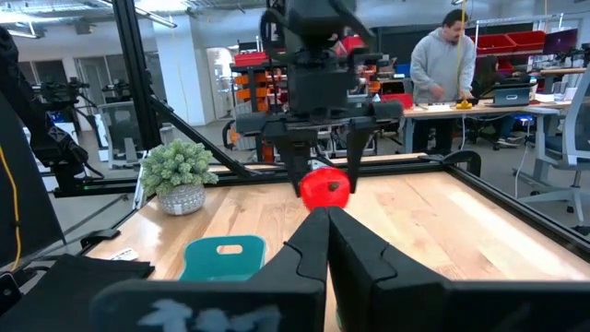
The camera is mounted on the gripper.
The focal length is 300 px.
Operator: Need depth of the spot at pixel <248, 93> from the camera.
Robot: approx. 2.66m
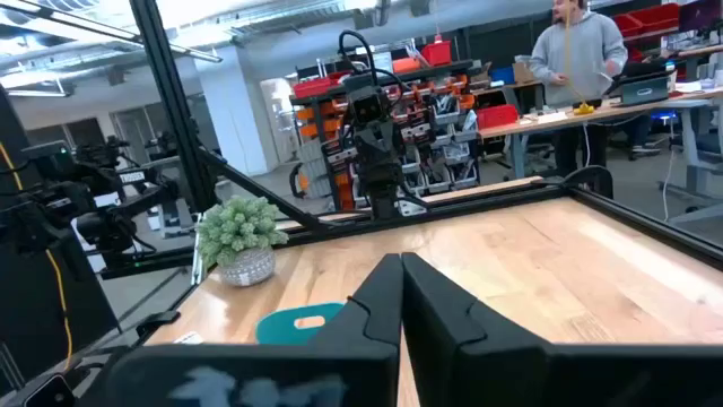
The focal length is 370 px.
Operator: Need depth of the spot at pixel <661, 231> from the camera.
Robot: approx. 0.48m
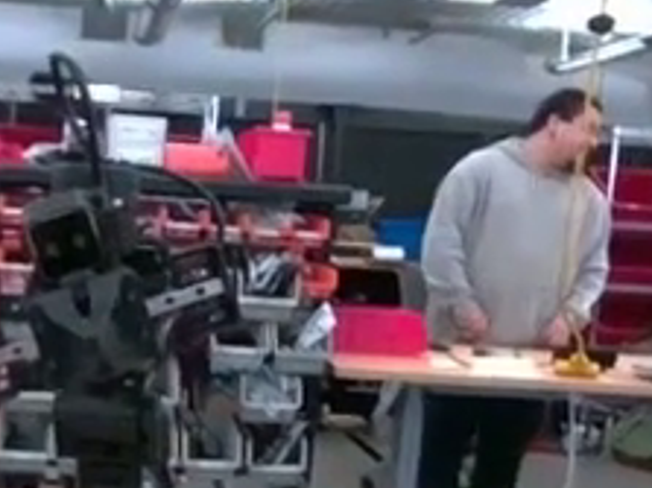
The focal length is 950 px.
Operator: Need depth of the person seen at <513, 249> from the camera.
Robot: approx. 2.70m
